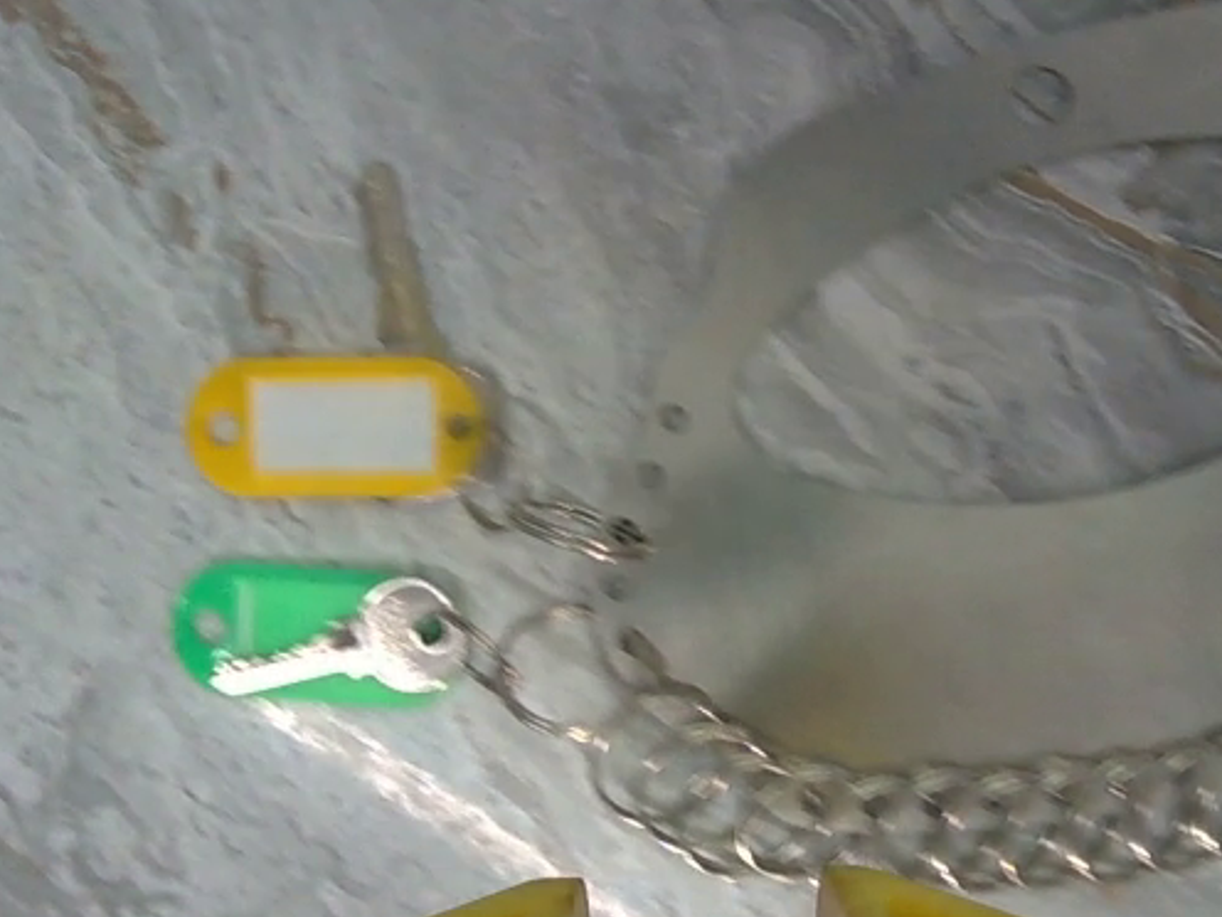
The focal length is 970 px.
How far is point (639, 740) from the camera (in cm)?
15.8
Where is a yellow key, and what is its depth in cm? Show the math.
Position in the image: (336, 425)
Endpoints: (186, 426), (491, 426)
Size in pixels = 491 - 186 = 305 px
True size ≈ 5.0 cm
Distance = focal length · true size / size in pixels = 970 · 5.0 / 305 = 15.9 cm
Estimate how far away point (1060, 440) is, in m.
0.15
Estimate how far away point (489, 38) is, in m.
0.15
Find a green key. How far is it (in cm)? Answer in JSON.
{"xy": [301, 632], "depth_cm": 15.7}
